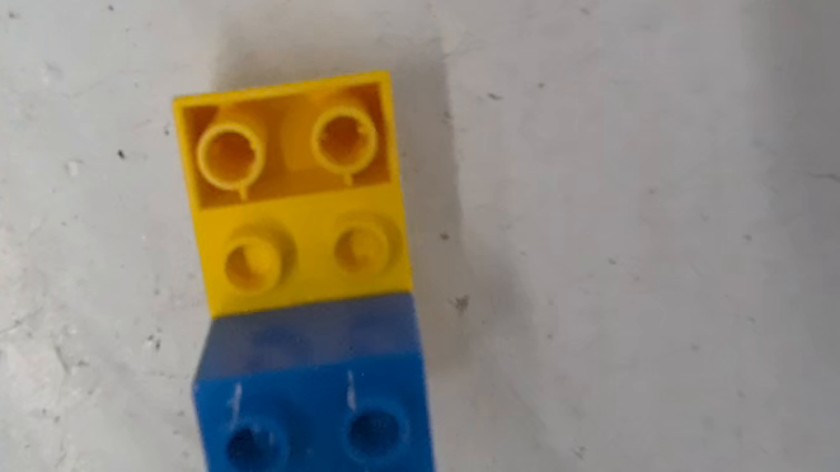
the yellow brick located at (291,152) physical width ... 30 mm
